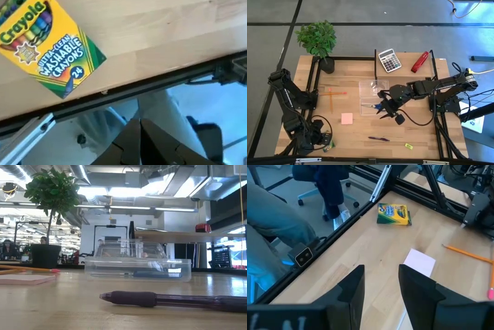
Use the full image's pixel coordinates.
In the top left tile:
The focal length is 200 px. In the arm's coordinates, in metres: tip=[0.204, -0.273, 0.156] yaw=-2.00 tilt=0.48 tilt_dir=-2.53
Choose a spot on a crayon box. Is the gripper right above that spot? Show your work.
Crayon box: pixel (38, 39)
Where the gripper would land: (75, 47)
Offset right in the picture ≈ -0.035 m
Offset up in the picture ≈ 0.014 m
Picture right, in the arm's axes = (cos(yaw), sin(yaw)) = (cos(-2.00), sin(-2.00)) = (-0.416, -0.909)
Picture up, in the arm's axes = (-sin(yaw), cos(yaw)) = (0.909, -0.416)
Move = offset right * picture right + offset up * picture up = -0.035 * (-0.416, -0.909) + 0.014 * (0.909, -0.416) = (0.027, 0.026) m
Target = tip + move = (0.204, -0.273) + (0.027, 0.026) = (0.231, -0.247) m
Length of the move = sqrt(0.027^2 + 0.026^2) = 0.037 m
Lined up (within 0.02 m)? 0.037 >= 0.02, so no
